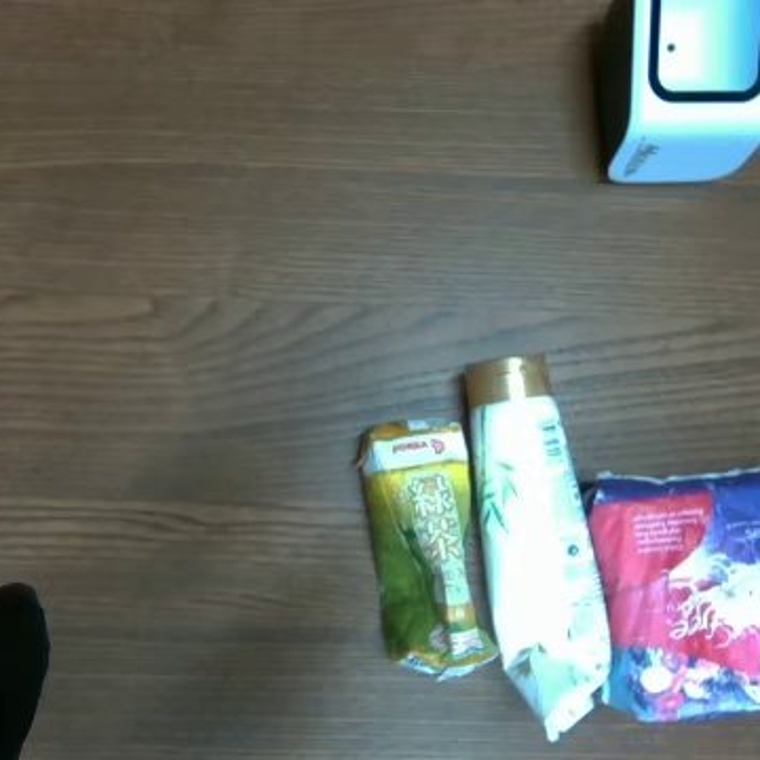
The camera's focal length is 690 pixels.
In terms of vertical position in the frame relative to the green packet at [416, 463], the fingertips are further down.
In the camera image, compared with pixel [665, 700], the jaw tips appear higher.
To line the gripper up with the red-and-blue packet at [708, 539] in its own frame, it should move 16.6 cm to the right and 16.1 cm down.
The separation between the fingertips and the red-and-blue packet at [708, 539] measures 31.8 cm.
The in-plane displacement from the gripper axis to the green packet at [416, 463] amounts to 1.3 cm to the right and 13.0 cm down.
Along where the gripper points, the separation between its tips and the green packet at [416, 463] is 24.3 cm.
